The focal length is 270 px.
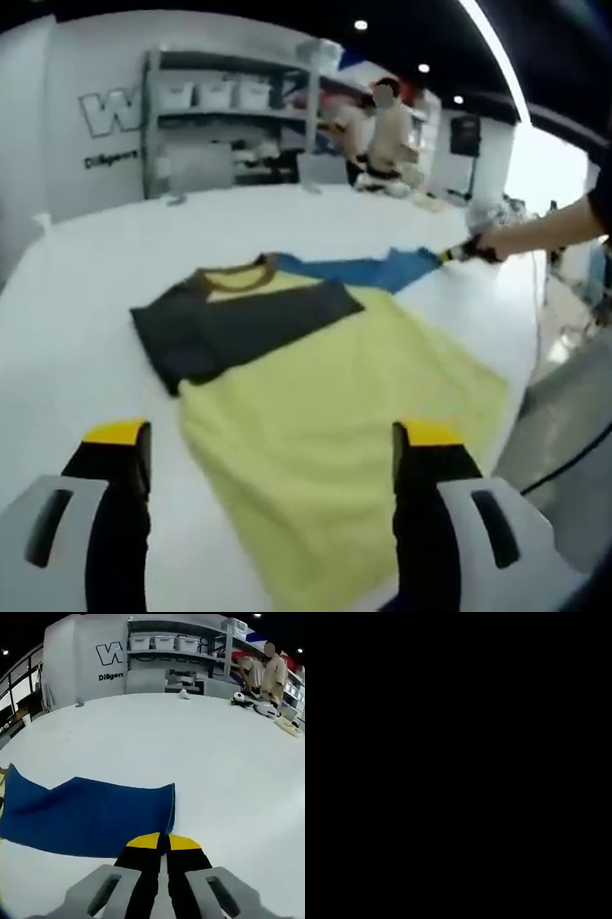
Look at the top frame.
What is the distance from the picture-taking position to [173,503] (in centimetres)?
15.1

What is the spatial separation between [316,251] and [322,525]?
496 millimetres

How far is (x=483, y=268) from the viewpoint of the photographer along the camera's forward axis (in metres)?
0.666

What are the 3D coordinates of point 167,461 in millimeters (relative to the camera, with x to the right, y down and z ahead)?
(-113, 132, 181)

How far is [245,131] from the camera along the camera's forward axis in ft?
7.156

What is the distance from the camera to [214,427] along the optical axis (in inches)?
8.30

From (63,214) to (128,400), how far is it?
2.538 m

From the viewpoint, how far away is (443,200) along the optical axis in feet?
5.581

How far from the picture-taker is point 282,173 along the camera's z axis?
2251mm

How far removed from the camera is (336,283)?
43.7 centimetres

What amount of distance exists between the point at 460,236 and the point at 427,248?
1.096 feet

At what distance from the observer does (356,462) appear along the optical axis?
0.671 ft

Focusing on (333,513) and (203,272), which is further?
(203,272)

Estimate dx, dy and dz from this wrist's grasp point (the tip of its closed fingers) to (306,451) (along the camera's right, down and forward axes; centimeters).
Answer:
(2.1, 7.3, 8.6)

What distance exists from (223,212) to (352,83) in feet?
8.323

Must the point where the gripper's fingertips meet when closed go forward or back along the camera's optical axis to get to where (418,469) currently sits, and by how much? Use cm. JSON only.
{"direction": "back", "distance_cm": 5.1}

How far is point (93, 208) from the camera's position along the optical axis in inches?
69.08

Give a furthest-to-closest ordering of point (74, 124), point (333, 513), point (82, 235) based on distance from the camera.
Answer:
point (74, 124) > point (82, 235) > point (333, 513)

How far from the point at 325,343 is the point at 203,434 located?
18.0 cm

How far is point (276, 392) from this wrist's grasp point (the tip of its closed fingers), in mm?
142

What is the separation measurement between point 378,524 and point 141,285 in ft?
1.495

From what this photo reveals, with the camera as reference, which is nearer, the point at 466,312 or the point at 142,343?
the point at 142,343

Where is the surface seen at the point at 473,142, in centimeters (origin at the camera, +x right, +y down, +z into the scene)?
(129.3, -119.4, 146.2)

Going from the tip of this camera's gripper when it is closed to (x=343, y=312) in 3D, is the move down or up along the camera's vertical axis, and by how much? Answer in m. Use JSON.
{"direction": "up", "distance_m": 0.042}

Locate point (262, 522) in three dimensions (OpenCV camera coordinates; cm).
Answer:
(-2.7, 16.0, 15.2)

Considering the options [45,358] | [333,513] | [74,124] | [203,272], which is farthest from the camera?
[74,124]

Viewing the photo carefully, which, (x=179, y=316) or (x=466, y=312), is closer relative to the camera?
(x=179, y=316)
